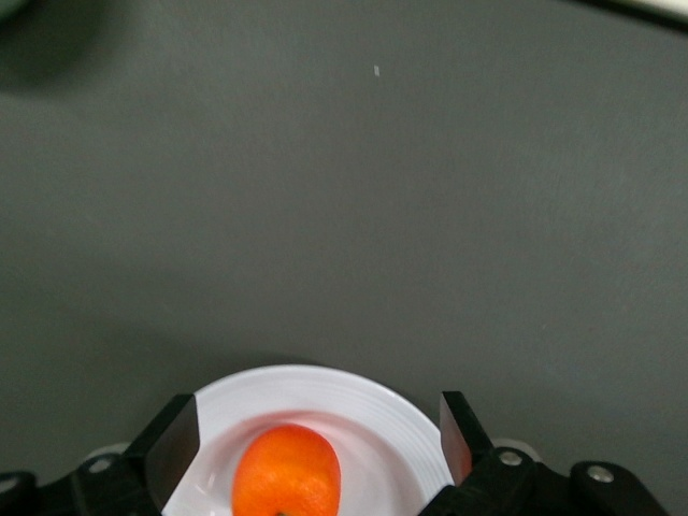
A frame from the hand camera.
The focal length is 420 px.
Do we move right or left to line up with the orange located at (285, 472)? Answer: left
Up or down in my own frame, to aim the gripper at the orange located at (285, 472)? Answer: down
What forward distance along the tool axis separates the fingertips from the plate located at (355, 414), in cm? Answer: 9.4cm
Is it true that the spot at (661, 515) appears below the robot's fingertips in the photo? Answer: yes
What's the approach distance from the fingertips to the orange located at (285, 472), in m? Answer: 0.067m
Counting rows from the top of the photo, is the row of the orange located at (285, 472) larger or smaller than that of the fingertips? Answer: larger
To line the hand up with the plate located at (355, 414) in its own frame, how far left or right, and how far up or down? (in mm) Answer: right by 15mm; down by 41mm
